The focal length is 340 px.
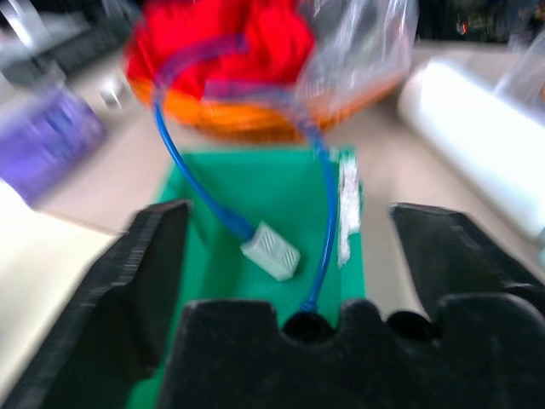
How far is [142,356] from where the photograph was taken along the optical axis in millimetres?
67

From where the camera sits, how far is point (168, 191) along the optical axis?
20.8 centimetres

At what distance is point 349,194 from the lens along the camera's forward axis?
191mm

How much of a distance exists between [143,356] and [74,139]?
13.82 inches

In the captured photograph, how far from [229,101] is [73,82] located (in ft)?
1.205

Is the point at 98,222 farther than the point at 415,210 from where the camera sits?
Yes

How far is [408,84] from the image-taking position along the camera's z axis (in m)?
0.308

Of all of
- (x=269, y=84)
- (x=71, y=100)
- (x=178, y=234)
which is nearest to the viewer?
(x=178, y=234)

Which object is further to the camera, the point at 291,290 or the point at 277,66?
the point at 277,66

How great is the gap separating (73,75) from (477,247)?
58.1 cm

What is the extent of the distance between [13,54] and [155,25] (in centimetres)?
33.4

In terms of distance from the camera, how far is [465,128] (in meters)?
0.253

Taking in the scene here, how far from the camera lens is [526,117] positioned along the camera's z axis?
0.234 m

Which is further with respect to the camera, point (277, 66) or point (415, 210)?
point (277, 66)

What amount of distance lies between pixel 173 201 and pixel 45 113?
325mm

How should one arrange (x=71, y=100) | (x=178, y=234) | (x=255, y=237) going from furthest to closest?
(x=71, y=100), (x=255, y=237), (x=178, y=234)

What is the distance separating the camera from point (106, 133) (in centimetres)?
41.3

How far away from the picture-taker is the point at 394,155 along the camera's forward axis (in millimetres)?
294

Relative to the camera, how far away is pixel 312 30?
0.994 feet

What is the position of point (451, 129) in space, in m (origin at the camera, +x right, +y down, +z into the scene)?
(0.143, -0.057, 0.260)

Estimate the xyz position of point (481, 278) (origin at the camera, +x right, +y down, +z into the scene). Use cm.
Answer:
(4.1, 1.4, 6.3)

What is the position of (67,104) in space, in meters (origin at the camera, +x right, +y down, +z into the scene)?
(-0.216, -0.107, 0.360)

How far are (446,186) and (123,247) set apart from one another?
0.261 metres
